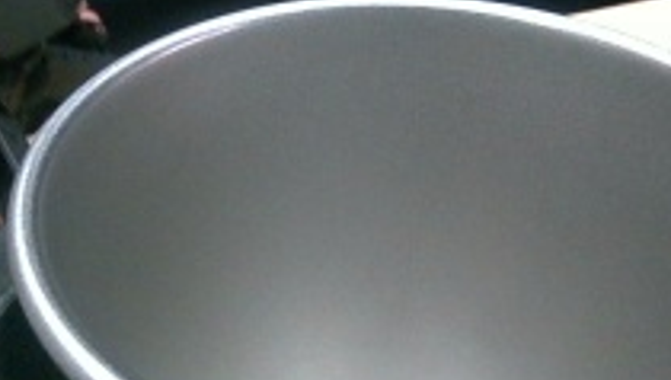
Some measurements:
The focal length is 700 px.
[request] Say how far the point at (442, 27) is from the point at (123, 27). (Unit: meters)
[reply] About 1.030 metres, straight-line.
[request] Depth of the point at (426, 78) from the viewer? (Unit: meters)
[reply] Estimated at 0.116 metres.
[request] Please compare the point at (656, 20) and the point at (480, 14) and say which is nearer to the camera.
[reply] The point at (480, 14), by the look of it.
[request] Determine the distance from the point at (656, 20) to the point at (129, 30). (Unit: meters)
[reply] Somewhere around 0.821 metres.
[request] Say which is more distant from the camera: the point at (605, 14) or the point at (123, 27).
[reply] I'd go with the point at (123, 27).
